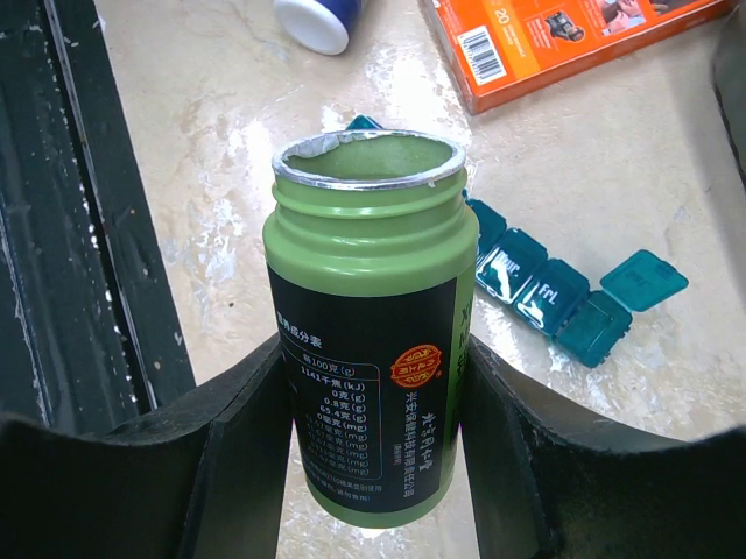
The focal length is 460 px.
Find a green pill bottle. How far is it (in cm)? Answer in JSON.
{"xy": [371, 233], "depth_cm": 8.8}
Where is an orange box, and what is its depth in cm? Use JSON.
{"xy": [508, 47], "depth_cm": 27.5}
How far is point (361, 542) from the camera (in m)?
0.279
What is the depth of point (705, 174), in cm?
27.8
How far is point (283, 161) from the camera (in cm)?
9.9
